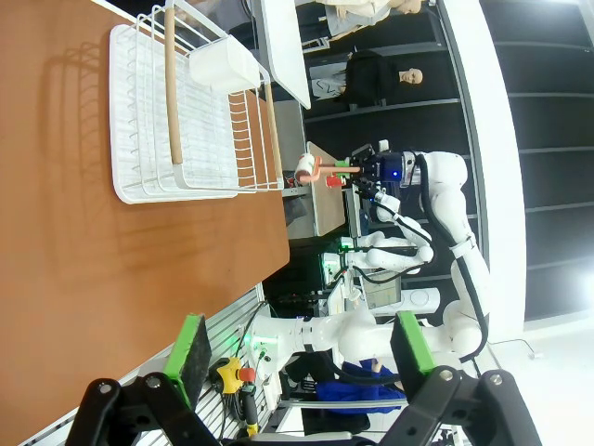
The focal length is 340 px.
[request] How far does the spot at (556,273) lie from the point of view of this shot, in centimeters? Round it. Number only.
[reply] 328
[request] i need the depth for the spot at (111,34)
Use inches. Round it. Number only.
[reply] 17
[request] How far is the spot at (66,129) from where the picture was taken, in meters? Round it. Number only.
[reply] 0.36
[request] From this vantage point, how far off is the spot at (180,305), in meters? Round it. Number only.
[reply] 0.57
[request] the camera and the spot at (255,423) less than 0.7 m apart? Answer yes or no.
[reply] No
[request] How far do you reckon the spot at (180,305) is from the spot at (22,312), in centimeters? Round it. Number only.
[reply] 32
